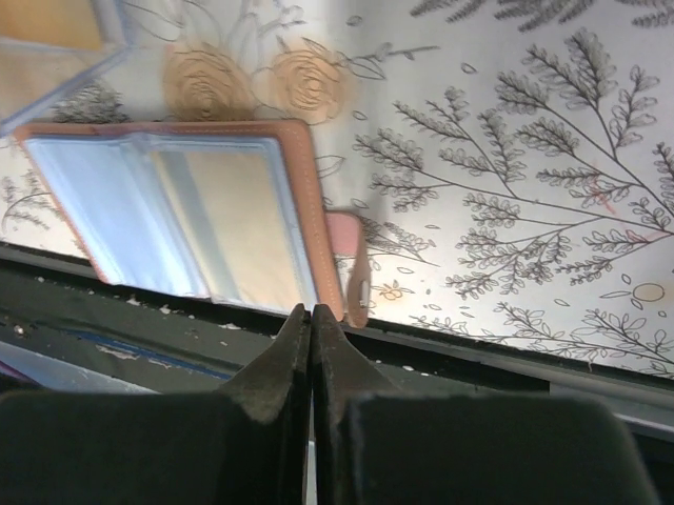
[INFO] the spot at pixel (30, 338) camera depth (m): 0.403
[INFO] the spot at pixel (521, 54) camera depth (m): 0.127
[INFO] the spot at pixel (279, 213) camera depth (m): 0.186
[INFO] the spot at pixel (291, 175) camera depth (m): 0.174
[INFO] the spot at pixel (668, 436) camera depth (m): 0.208
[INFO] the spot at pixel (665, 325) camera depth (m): 0.170
